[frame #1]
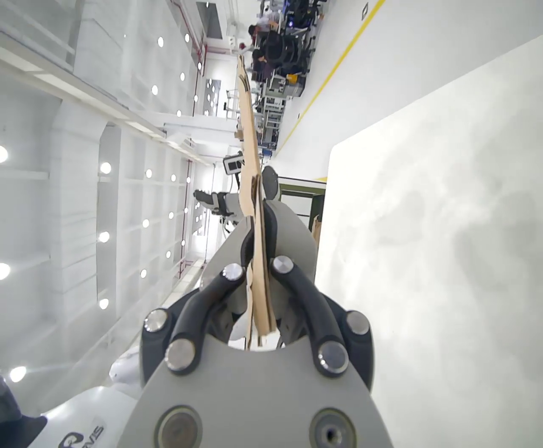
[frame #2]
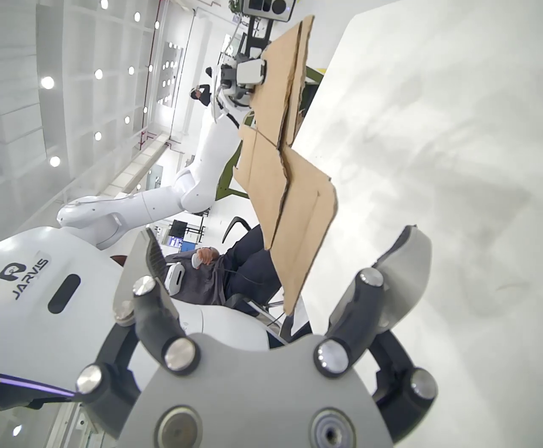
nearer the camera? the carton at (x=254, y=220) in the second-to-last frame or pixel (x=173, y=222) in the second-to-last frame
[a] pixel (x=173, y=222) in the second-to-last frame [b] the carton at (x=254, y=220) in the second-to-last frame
b

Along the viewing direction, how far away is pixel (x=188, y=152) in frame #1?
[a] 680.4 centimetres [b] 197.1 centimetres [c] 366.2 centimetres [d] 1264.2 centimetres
a

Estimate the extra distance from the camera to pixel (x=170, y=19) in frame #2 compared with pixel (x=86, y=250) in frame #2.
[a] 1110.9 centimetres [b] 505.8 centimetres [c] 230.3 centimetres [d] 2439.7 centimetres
b

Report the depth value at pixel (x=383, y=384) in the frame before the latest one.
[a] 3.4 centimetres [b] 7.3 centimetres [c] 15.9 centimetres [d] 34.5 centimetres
d

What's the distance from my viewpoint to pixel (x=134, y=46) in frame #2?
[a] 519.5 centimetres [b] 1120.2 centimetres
a

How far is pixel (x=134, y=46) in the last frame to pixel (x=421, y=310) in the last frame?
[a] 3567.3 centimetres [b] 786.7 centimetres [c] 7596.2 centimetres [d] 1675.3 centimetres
b

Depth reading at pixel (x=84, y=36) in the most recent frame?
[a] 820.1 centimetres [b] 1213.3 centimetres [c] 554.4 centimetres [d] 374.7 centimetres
d

